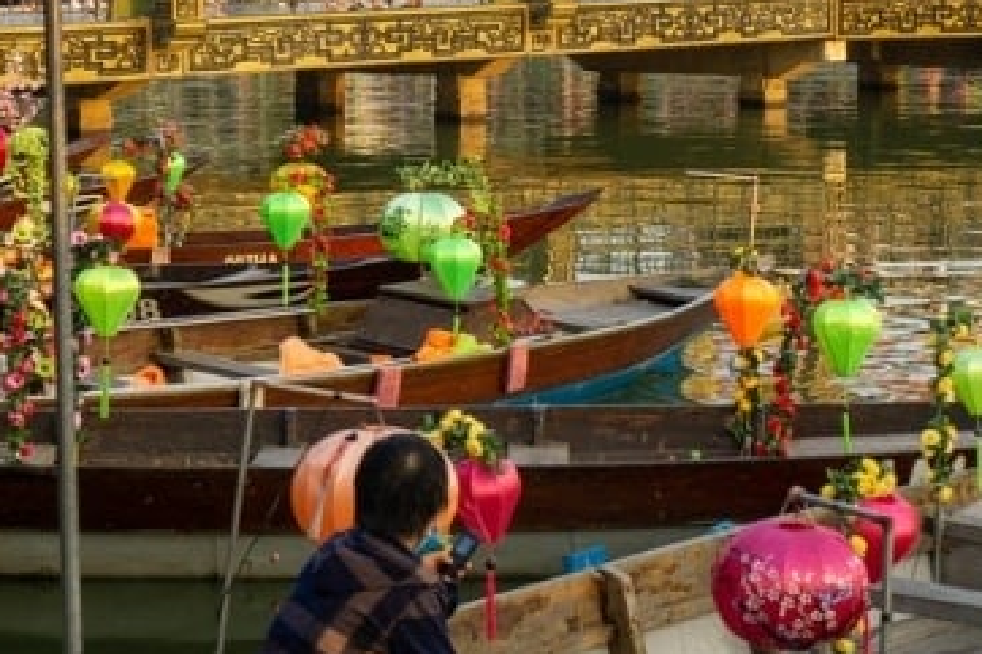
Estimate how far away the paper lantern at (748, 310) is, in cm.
1163.3
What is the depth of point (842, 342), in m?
10.883
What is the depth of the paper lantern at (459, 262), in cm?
1346.9
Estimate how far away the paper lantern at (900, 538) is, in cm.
842.2
